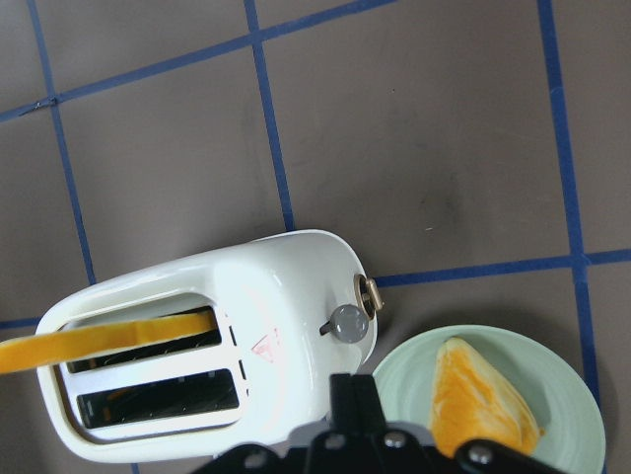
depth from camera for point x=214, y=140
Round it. Approximately 44 cm.
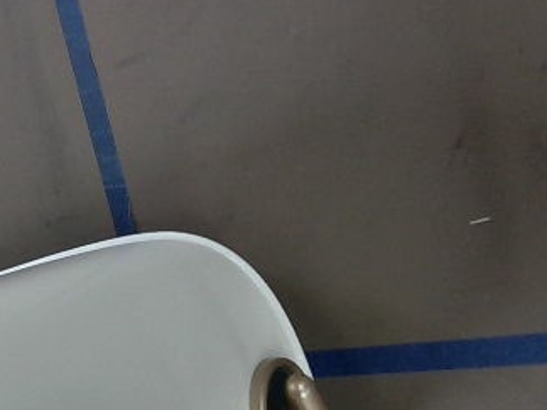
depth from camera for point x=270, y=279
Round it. Approximately 27 cm.
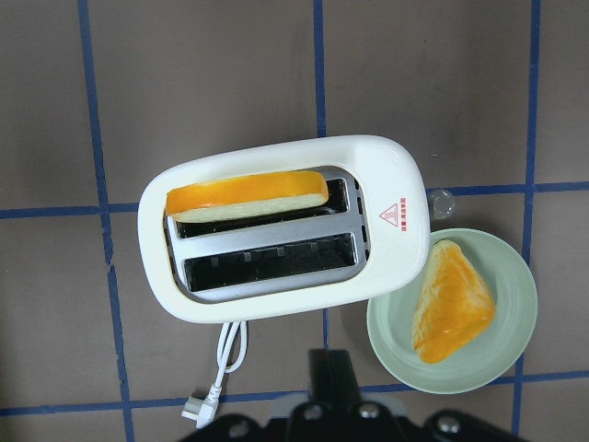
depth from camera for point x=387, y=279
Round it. Approximately 32 cm.
